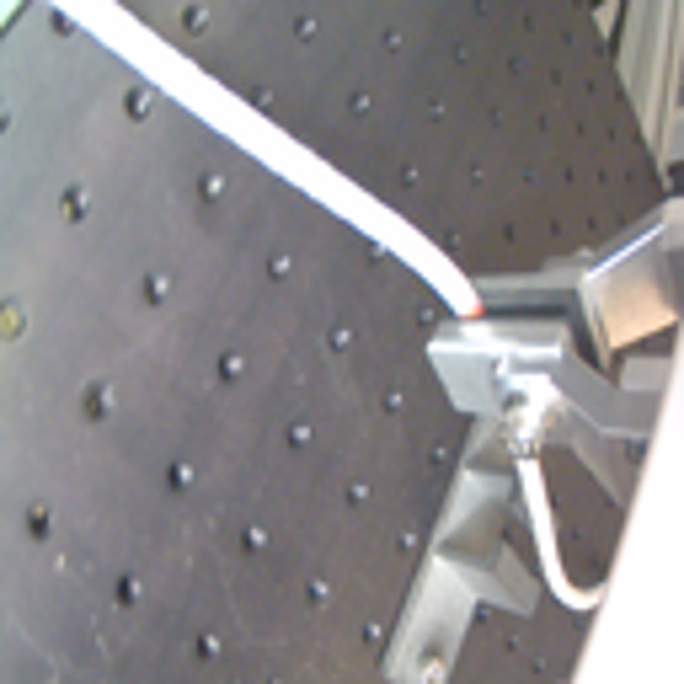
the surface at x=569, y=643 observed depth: 9.3 in.
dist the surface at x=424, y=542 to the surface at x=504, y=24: 6.3 in.
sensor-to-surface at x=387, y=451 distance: 6.8 in.
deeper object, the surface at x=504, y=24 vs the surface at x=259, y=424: The surface at x=504, y=24.
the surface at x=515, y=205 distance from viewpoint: 8.5 in.
